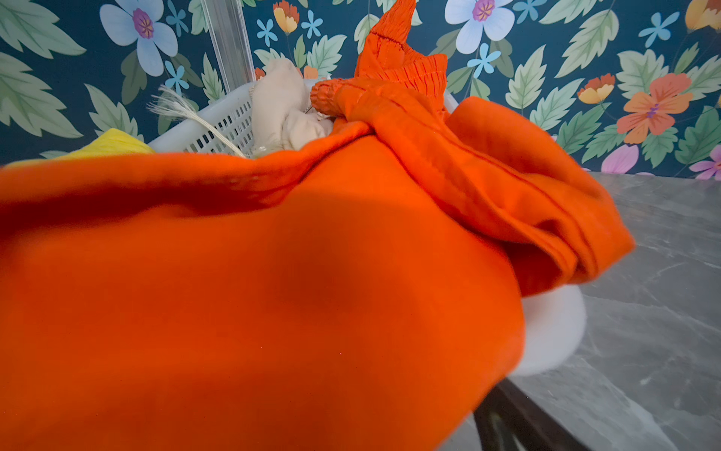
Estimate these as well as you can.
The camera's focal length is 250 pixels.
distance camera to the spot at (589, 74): 13.3 inches.
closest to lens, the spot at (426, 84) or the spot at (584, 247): The spot at (584, 247).
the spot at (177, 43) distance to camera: 12.8 inches.
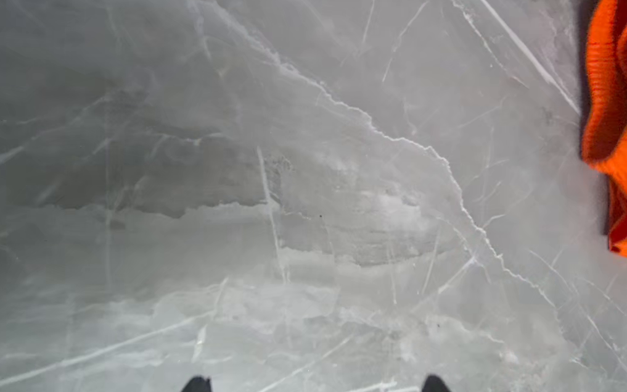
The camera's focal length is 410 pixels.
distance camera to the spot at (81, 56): 5.3 inches.
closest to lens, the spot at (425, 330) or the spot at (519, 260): The spot at (425, 330).
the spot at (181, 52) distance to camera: 5.9 inches.
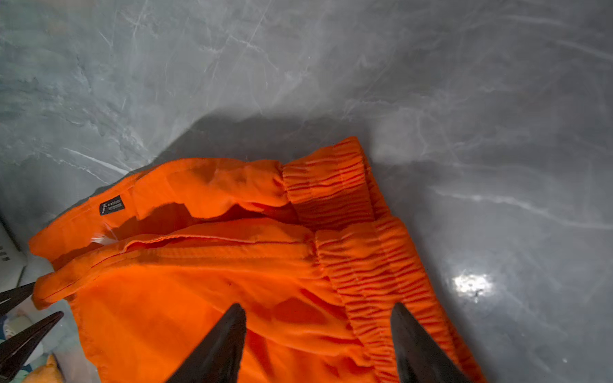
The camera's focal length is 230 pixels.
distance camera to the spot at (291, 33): 5.6 inches.
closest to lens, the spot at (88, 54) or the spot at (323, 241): The spot at (323, 241).
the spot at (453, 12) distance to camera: 4.2 inches.
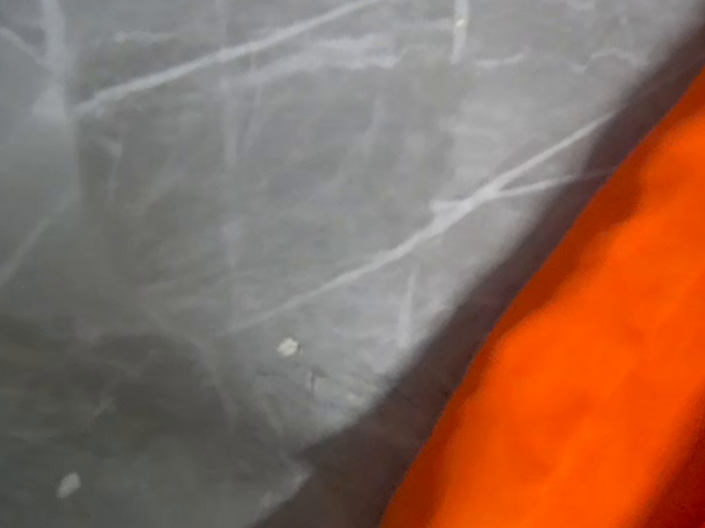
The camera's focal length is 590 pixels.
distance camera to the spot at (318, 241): 3.9 inches.
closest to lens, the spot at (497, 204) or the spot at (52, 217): The spot at (52, 217).
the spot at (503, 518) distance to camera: 4.0 inches.
